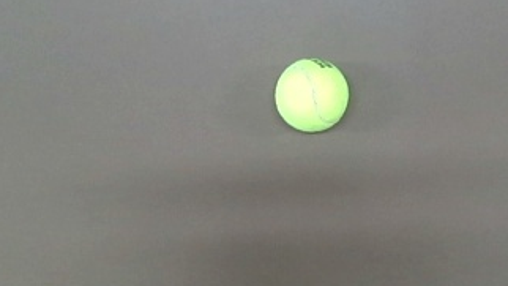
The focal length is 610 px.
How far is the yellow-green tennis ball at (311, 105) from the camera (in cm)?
54.2
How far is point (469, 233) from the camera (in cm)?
59.4
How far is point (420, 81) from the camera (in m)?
0.578
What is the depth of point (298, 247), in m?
0.601
